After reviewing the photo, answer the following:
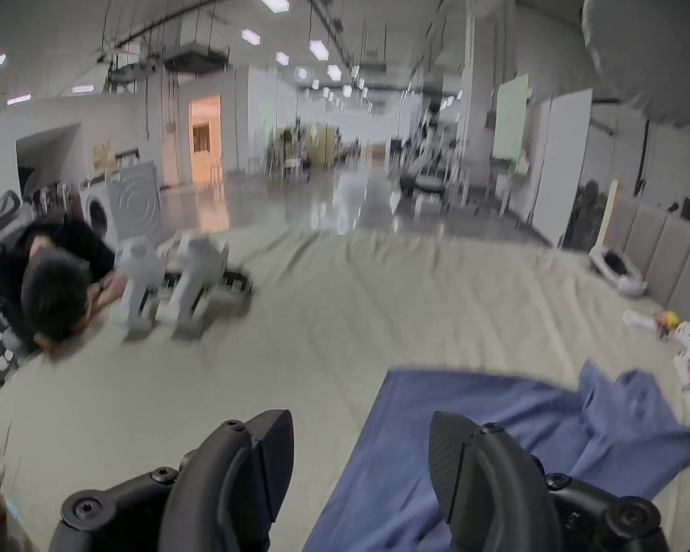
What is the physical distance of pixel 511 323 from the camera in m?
0.535

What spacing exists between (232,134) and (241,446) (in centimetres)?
741.7

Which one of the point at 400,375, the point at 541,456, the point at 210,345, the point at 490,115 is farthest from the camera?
the point at 490,115

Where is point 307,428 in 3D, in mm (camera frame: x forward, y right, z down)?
(330, -54, 207)

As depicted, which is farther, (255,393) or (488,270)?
(488,270)

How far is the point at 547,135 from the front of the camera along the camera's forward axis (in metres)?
2.454

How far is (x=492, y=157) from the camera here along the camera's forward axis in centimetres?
320.5

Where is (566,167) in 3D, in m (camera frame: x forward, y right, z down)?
(2.101, 2.322, -1.231)

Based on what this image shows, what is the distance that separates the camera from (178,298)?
46.4cm

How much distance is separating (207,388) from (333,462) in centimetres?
23.9

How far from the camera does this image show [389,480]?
25.7 cm

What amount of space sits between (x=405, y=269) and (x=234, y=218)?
123.92 inches

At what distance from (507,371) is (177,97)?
8.366 meters

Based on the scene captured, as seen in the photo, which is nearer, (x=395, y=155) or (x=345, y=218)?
(x=345, y=218)

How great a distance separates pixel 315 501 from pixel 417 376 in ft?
0.826

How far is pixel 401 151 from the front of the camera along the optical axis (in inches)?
232.90

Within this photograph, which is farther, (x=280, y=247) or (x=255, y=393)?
(x=280, y=247)

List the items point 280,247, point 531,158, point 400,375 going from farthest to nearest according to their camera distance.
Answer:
point 531,158
point 280,247
point 400,375

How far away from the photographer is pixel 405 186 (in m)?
3.922

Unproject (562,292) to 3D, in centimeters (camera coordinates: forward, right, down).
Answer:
(66.4, 67.8, 3.9)

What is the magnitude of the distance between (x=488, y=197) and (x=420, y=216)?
2.065 m

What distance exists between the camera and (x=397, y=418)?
13.34 inches

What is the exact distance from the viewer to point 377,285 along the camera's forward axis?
68.0cm
